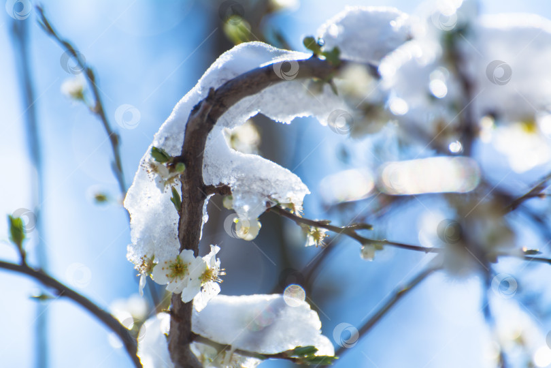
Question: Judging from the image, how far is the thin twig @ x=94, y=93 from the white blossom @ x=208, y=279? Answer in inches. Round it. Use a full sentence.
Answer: Taking depth into account, the thin twig @ x=94, y=93 and the white blossom @ x=208, y=279 are 4 inches apart.

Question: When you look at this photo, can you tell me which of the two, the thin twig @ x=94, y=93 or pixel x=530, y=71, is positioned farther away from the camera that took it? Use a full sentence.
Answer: Looking at the thin twig @ x=94, y=93 and pixel x=530, y=71, the one further back is the thin twig @ x=94, y=93.

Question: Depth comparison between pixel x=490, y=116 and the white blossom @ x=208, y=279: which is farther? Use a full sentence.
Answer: Between pixel x=490, y=116 and the white blossom @ x=208, y=279, the one lying at greater depth is the white blossom @ x=208, y=279.

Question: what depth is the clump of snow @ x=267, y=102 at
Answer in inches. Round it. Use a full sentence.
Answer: The clump of snow @ x=267, y=102 lies at roughly 7 inches from the camera.

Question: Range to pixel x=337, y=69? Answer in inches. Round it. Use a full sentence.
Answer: The z-distance from the camera to pixel x=337, y=69 is 6 inches.

